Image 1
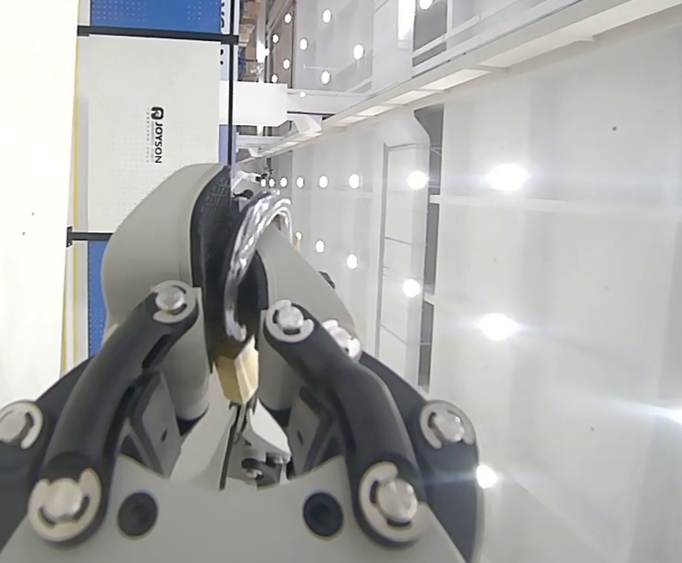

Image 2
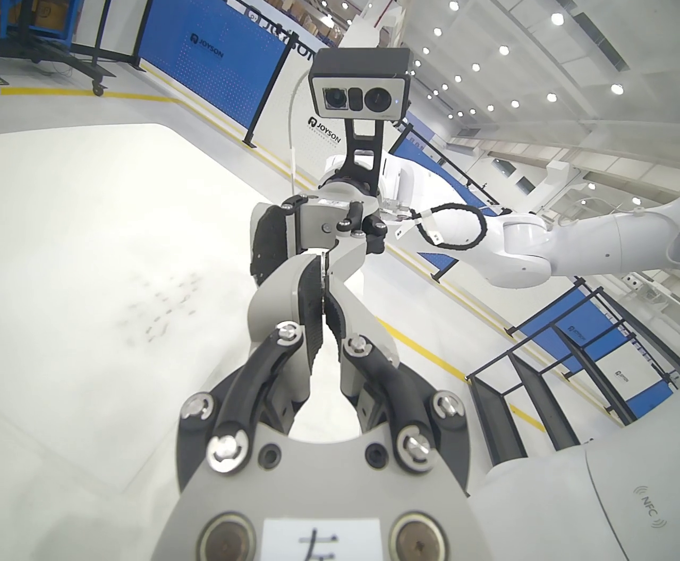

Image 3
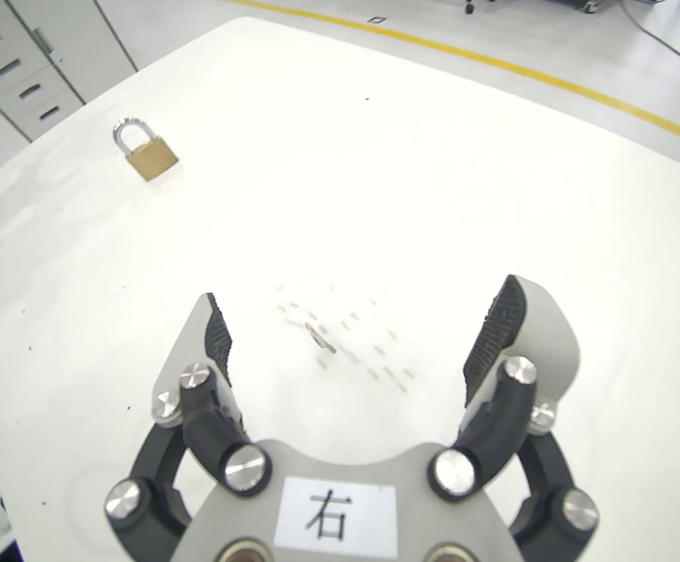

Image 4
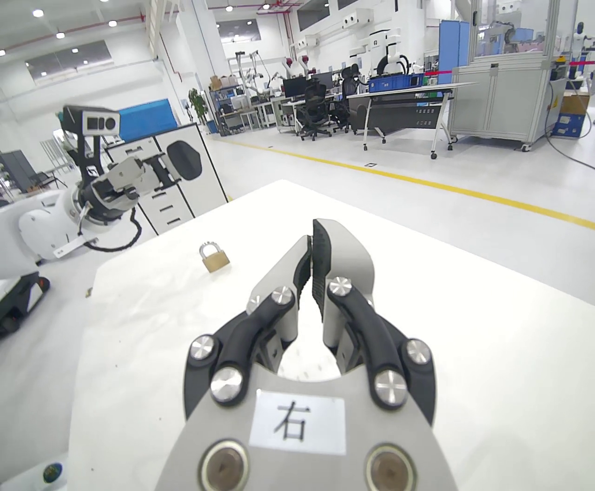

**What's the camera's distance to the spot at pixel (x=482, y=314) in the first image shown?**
The camera is 9.37 m from the spot at pixel (x=482, y=314) in the first image shown.

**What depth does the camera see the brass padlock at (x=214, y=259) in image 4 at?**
It's 0.44 m away.

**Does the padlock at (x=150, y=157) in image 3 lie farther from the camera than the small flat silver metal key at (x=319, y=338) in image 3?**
Yes.

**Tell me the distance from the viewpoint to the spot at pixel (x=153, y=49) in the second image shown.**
The camera is 2.49 m from the spot at pixel (x=153, y=49) in the second image shown.

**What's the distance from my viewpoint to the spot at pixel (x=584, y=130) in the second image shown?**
Depth: 4.26 m.

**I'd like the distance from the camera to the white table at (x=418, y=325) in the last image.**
0.27 m or so.

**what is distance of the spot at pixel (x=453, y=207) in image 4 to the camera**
About 1.70 m from the camera.

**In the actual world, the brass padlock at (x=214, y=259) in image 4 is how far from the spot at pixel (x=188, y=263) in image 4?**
Approximately 0.09 m.

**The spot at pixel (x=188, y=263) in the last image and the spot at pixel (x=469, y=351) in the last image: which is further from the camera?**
That's the spot at pixel (x=188, y=263) in the last image.

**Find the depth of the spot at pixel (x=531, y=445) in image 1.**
Somewhere near 8.89 m.

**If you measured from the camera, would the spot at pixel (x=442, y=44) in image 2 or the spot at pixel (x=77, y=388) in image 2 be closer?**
The spot at pixel (x=77, y=388) in image 2, it seems.

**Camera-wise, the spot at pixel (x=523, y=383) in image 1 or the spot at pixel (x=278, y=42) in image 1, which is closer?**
Closer: the spot at pixel (x=523, y=383) in image 1

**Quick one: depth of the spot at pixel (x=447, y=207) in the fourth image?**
1.71 m.

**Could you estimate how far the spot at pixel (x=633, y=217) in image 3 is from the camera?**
It's 0.21 m away.

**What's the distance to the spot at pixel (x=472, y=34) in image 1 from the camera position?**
It's roughly 8.06 m from the lens.

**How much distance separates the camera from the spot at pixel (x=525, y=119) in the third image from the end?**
Around 5.19 m.

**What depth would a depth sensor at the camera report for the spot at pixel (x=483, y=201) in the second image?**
It's roughly 2.88 m from the lens.

